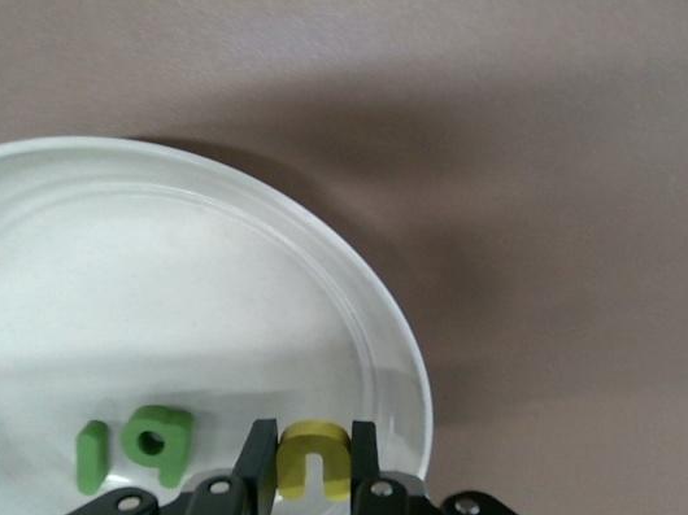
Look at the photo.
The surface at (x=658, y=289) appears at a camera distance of 170 mm.
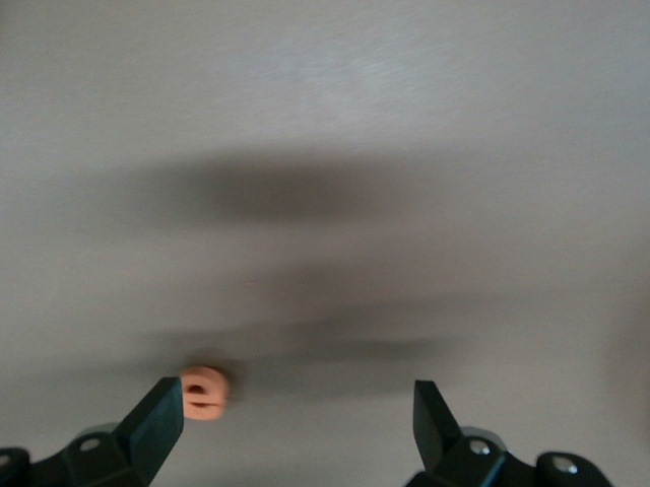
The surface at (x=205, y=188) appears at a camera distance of 168 mm.
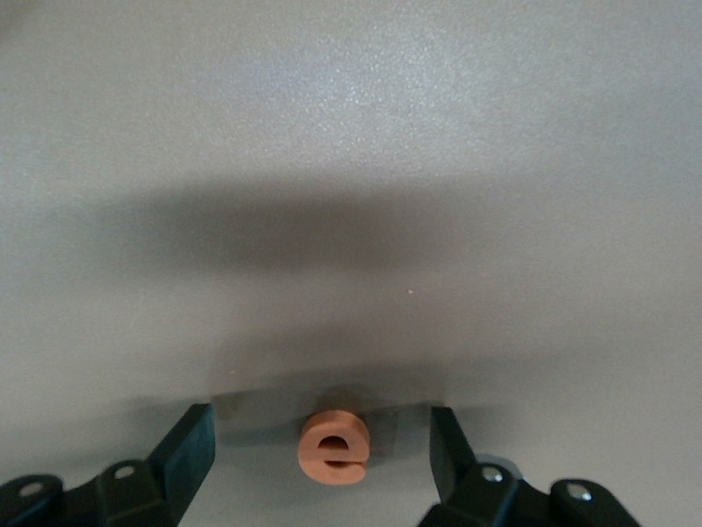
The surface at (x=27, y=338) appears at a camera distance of 146 mm.
